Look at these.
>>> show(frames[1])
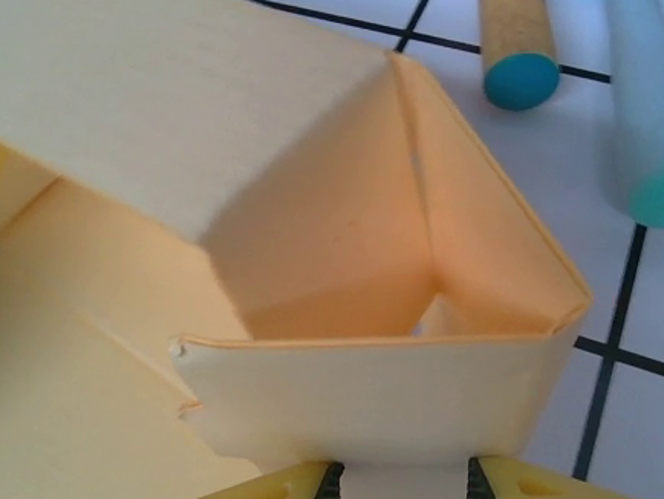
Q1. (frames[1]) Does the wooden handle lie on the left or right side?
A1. Right.

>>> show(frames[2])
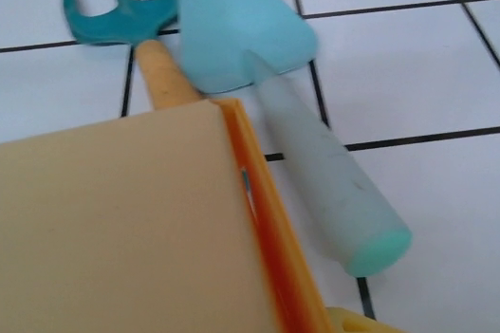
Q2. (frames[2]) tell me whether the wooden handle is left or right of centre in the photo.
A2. Left.

